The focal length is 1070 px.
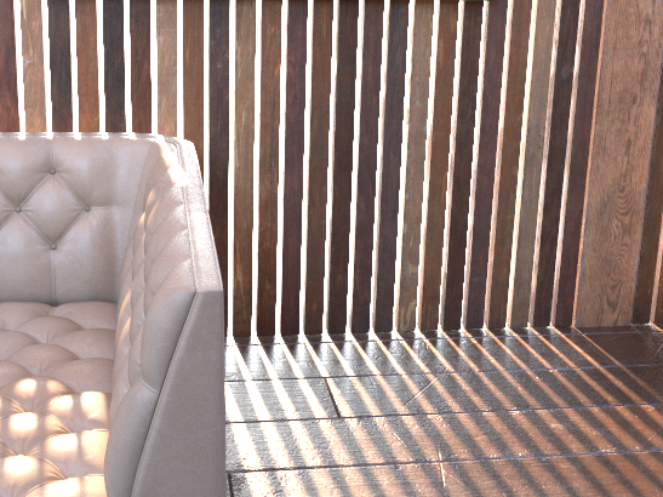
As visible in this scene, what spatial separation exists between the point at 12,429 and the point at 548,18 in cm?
249

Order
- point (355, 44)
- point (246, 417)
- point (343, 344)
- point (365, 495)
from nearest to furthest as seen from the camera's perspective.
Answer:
point (365, 495)
point (246, 417)
point (355, 44)
point (343, 344)

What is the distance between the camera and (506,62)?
4.16m

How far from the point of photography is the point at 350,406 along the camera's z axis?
3.75 m

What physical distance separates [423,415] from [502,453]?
34cm

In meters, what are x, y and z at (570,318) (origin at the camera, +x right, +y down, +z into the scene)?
(1.00, 0.29, 4.52)

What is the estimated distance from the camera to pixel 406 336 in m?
4.37

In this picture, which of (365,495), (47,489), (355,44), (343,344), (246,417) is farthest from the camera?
(343,344)

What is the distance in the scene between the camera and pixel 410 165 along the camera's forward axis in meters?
4.19

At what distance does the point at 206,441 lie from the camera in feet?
8.13

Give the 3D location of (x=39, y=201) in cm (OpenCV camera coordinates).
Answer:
(-102, -16, 373)

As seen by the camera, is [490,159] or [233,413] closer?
[233,413]

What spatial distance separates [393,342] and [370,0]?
1347 mm

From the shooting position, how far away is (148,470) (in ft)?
8.11

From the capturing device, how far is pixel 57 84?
3.87 m

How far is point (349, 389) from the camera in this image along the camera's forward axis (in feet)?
12.7

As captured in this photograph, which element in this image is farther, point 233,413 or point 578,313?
point 578,313

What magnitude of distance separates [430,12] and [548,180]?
841 mm

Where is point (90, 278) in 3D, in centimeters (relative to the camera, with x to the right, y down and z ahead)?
(-85, 10, 377)

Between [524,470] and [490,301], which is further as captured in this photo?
[490,301]

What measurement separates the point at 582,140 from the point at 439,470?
160 centimetres

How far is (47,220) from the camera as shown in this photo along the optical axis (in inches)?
147

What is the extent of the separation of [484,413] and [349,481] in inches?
26.5
